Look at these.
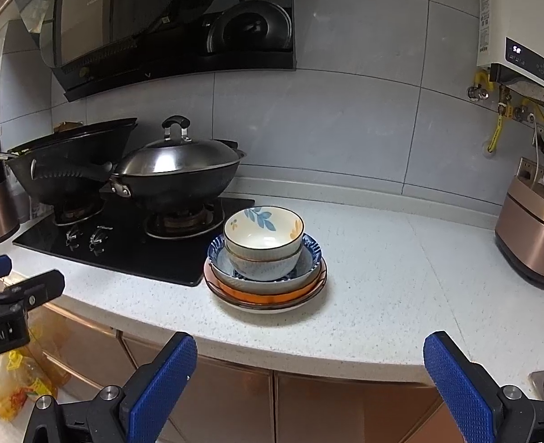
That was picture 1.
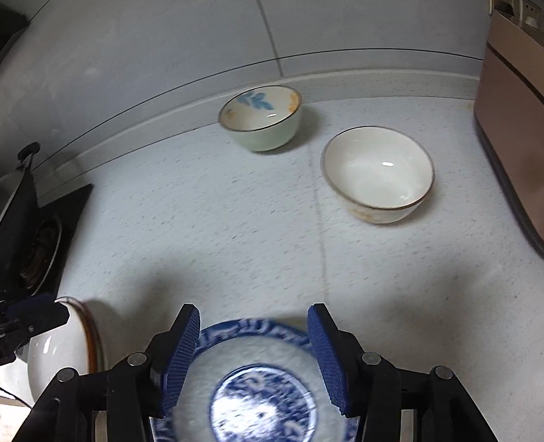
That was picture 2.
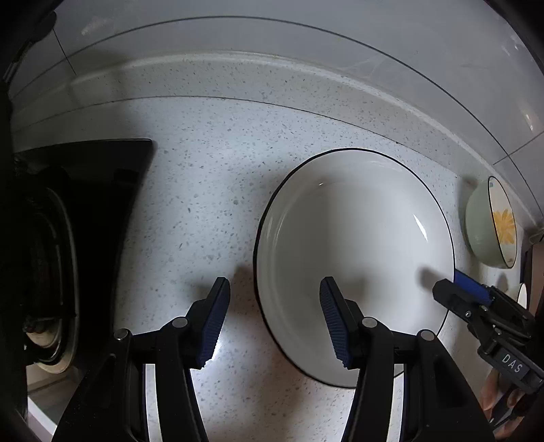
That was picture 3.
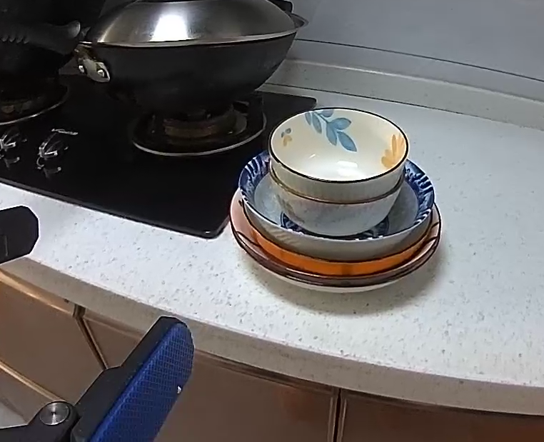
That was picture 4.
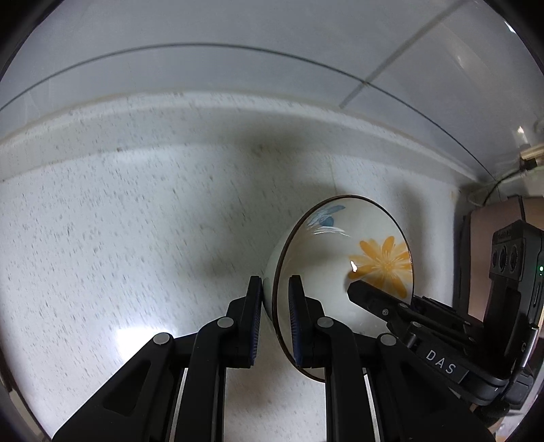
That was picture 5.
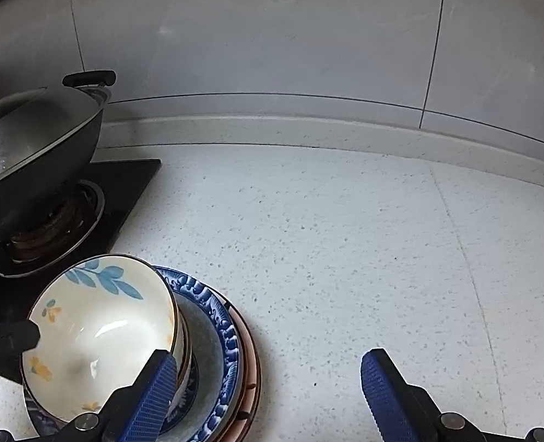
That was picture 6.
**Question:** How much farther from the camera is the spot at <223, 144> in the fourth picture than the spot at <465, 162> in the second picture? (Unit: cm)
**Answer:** 29.4 cm

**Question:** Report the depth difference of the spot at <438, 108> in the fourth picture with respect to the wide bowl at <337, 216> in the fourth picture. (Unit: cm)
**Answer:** 37.9 cm

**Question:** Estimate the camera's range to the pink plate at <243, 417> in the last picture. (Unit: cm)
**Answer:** 19.3 cm

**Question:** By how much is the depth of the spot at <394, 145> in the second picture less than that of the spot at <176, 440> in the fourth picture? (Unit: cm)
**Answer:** 30.2 cm

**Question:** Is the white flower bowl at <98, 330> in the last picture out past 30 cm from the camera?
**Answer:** No

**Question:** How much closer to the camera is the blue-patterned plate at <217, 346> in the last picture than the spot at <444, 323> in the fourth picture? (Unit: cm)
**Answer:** 11.8 cm

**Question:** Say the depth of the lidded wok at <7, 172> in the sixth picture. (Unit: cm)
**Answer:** 22.3 cm

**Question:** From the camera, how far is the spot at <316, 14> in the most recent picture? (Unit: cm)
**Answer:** 41.6 cm

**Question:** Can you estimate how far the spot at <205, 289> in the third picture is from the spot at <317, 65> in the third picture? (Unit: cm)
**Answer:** 20.5 cm

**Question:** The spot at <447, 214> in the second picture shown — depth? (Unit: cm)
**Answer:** 24.3 cm

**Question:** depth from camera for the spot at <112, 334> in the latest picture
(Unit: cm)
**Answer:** 21.2 cm

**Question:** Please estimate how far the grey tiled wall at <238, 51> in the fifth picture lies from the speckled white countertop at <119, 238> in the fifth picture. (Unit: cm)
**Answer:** 15.3 cm

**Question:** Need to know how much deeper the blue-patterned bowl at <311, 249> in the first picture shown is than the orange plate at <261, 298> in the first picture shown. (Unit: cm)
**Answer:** 6.8 cm

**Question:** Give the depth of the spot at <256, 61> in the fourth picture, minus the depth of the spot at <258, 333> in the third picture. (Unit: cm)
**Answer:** 33.9 cm

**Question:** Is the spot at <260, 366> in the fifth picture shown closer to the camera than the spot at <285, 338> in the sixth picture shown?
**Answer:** Yes

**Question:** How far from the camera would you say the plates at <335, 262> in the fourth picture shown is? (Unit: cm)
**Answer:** 32.5 cm

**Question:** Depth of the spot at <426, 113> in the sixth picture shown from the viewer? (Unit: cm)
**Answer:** 49.1 cm

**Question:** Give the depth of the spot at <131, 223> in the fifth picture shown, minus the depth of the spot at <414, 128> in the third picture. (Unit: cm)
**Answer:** -4.4 cm

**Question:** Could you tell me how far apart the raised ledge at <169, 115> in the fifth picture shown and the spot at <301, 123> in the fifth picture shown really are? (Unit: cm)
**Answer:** 11.3 cm

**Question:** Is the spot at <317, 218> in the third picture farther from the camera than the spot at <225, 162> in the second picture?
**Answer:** No

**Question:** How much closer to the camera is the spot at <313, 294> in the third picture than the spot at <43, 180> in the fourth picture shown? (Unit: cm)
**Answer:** 37.2 cm

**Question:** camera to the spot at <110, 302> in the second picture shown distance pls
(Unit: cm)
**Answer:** 27.5 cm

